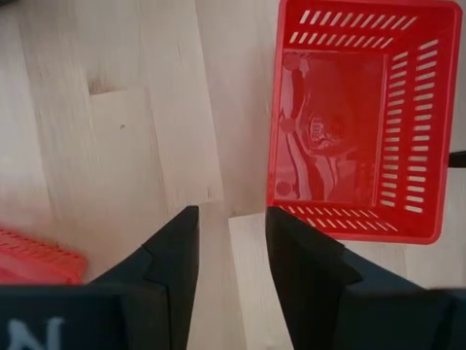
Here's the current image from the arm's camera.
The straight-line distance between the gripper tips and the red basket @ (367, 52) is 0.221m.
